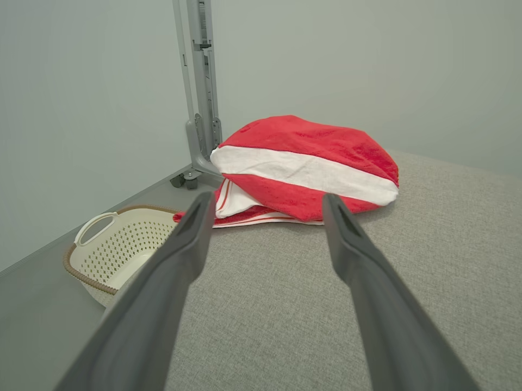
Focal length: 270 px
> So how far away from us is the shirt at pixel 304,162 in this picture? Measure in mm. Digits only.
305
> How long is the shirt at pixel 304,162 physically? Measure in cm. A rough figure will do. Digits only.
21
